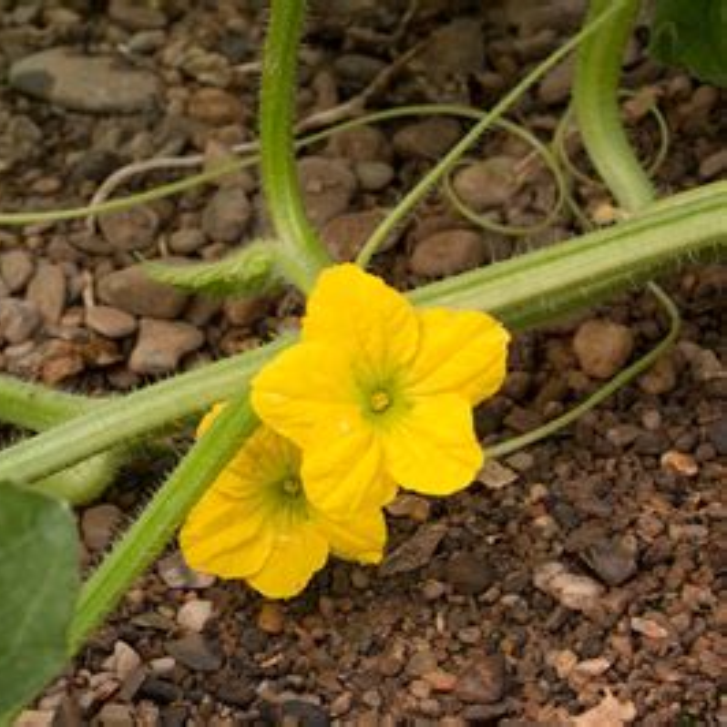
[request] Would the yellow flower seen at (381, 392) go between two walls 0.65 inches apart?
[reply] No
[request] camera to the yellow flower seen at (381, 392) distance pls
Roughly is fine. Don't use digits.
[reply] Twenty inches
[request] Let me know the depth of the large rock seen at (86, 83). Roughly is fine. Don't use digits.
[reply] Twenty-six inches
